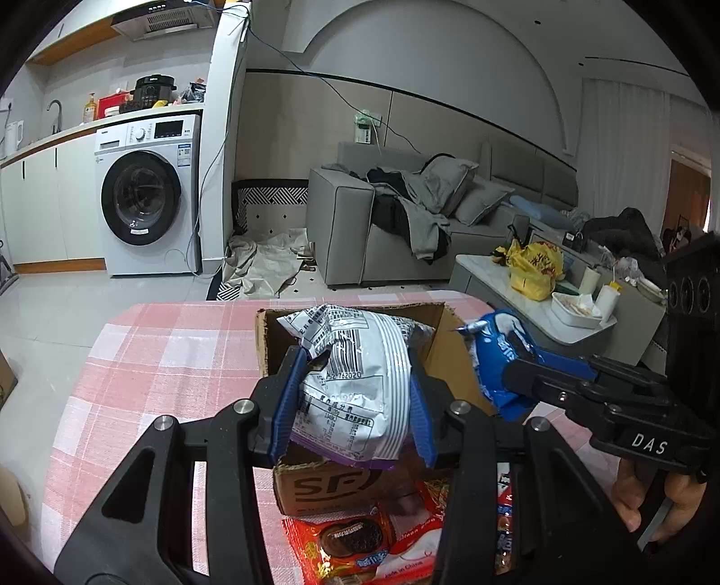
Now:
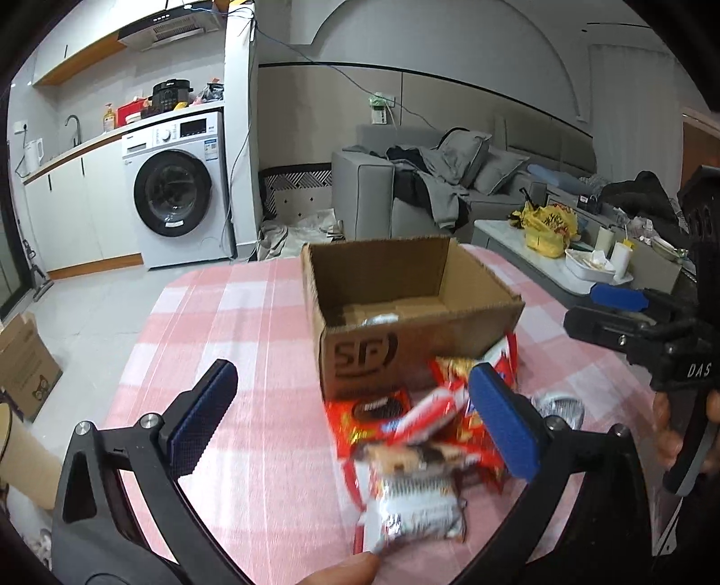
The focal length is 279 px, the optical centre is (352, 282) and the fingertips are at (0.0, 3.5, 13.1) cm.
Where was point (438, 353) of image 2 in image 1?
[427, 477]
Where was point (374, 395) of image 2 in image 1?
[346, 515]
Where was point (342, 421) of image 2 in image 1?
[307, 548]
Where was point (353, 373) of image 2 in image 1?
[319, 497]
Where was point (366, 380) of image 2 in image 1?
[336, 500]
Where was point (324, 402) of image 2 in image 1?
[283, 520]
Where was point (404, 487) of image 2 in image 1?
out of view
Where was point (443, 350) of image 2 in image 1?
[433, 474]
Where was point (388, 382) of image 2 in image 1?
[365, 496]
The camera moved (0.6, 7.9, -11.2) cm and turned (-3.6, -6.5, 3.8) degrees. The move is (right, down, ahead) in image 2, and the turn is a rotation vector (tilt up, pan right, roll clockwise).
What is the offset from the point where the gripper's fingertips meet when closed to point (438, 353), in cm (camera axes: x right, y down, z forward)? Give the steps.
Match in image 1: (427, 477)
Lens distortion: too large to triangulate
Estimated depth: about 32.7 cm
Right of the camera: about 10.8 cm
Down from the camera: about 8.8 cm
Offset = (right, down, depth) - fingertips = (10.8, 8.8, 32.7) - (0.0, 3.5, 13.1) = (10.8, 5.3, 19.6) cm
If I closed now, would that point be between the fingertips? no
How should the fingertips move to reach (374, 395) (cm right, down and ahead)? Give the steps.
Match in image 1: (346, 515)
Lens distortion: too large to triangulate
Estimated depth: about 33.4 cm
Right of the camera: about 2.8 cm
Down from the camera: about 14.4 cm
Offset = (right, down, depth) - fingertips = (2.8, 14.4, 33.4) - (0.0, 3.5, 13.1) = (2.8, 10.9, 20.3) cm
If I closed now, would that point be between the fingertips? no
